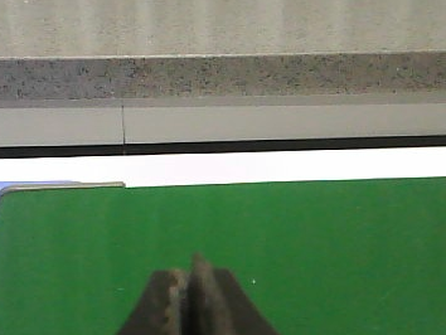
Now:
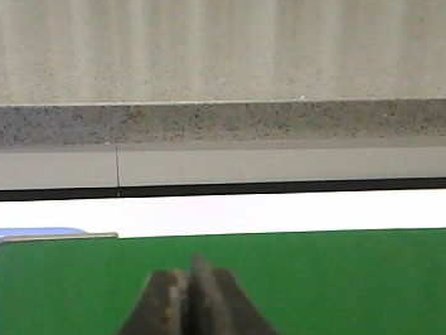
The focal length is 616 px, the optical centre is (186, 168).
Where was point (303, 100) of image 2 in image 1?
[313, 53]
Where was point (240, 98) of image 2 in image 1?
[248, 52]
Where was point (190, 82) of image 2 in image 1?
[197, 36]
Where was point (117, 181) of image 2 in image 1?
[123, 139]
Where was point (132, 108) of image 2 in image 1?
[139, 62]
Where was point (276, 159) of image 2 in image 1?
[284, 115]
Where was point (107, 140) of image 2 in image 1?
[113, 95]
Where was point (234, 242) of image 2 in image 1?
[242, 191]
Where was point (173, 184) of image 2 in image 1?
[179, 141]
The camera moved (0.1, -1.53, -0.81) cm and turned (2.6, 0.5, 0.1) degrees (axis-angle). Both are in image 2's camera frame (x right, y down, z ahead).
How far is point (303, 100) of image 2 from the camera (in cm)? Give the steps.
Match in image 1: (313, 53)
Lens distortion: small
With the camera's turn undone = (313, 53) rotated by (-2.6, -0.5, -0.1) degrees = (306, 82)
Disparity in y = 82 - 100 = -18 px
Pixels from centre = 82 - 168 = -86 px
Depth = (focal length × move down - pixels from centre × move ahead) / disparity = (616 × (-1.53) - (-86) × (-0.81)) / (-18) = (-942.48 - 69.66) / (-18) = -1012.14 / (-18) = 56.2 cm
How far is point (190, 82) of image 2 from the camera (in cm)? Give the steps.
Match in image 1: (197, 36)
Lens distortion: small
With the camera's turn undone = (197, 36) rotated by (-2.6, -0.5, -0.1) degrees = (191, 65)
Disparity in y = 65 - 82 = -17 px
Pixels from centre = 65 - 168 = -103 px
Depth = (focal length × move down - pixels from centre × move ahead) / disparity = (616 × (-1.53) - (-103) × (-0.81)) / (-17) = (-942.48 - 83.43) / (-17) = -1025.91 / (-17) = 60.3 cm
